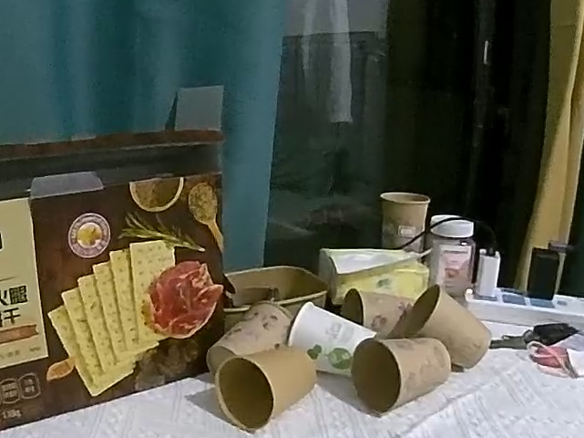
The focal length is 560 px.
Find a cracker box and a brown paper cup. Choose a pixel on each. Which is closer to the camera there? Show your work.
Cracker box: pixel (59, 277), depth ≈ 47.1 cm
Brown paper cup: pixel (256, 384), depth ≈ 52.9 cm
Comparison: 47.1 < 52.9
Closer to the camera: cracker box
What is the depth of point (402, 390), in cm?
51.2
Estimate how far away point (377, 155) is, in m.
1.45
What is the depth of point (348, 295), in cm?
67.0
